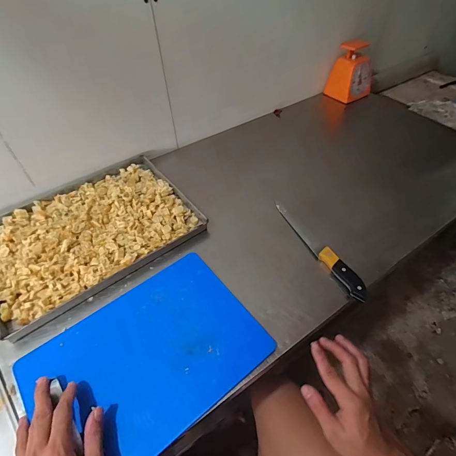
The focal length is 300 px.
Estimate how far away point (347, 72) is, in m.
0.92
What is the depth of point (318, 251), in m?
0.60
